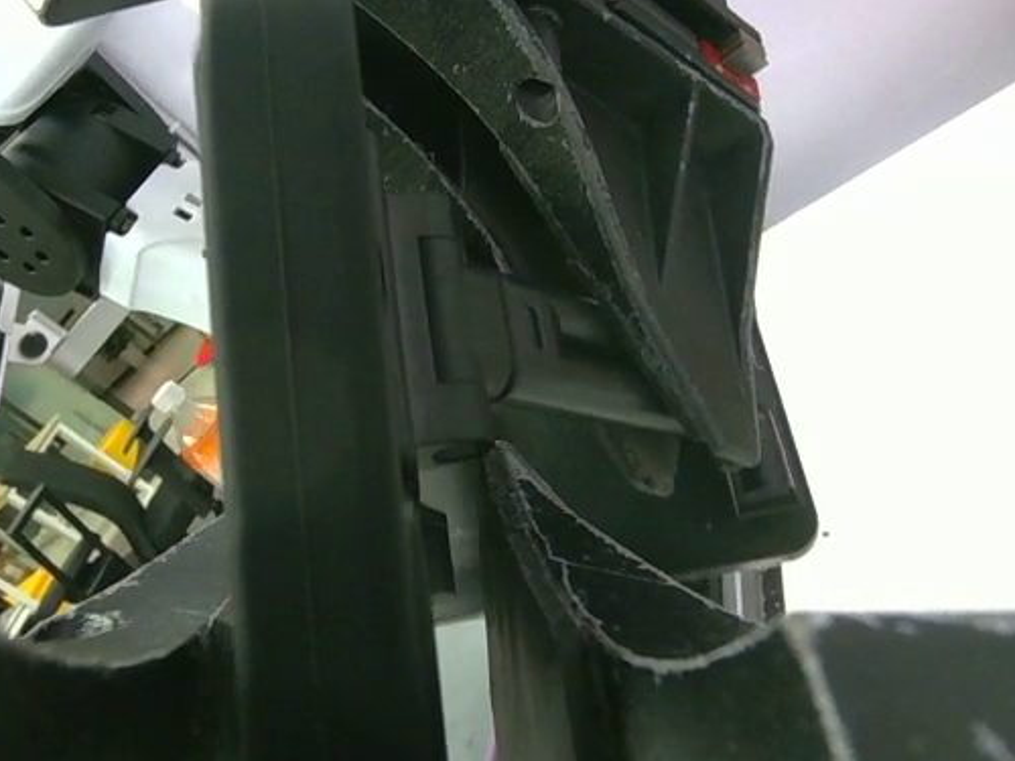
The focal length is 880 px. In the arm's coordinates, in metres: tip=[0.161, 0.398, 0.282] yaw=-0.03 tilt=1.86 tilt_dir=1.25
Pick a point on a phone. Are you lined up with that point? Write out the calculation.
Phone: at (305, 374)
Where the gripper would land if lowered vertically: below the picture
Error right in the picture ≈ 0.031 m
Error up in the picture ≈ -0.063 m (measured in the arm's xy plane; from this camera angle, the point appears above the landing spot)
Picture right, in the arm's axes = (cos(yaw), sin(yaw)) = (cos(-0.03), sin(-0.03)) = (1.000, -0.030)
Picture up, in the arm's axes = (-sin(yaw), cos(yaw)) = (0.030, 1.000)
Move = error right × picture right + error up × picture up = 0.031 × (1.000, -0.030) + (-0.063) × (0.030, 1.000) = (0.029, -0.064) m
New position = tip + move = (0.161, 0.398) + (0.029, -0.064) = (0.190, 0.334) m
Distance to move = √(0.029² + (-0.064)²) = 0.070 m
Lined up (within 0.02 m)? 0.070 ≥ 0.02, so no
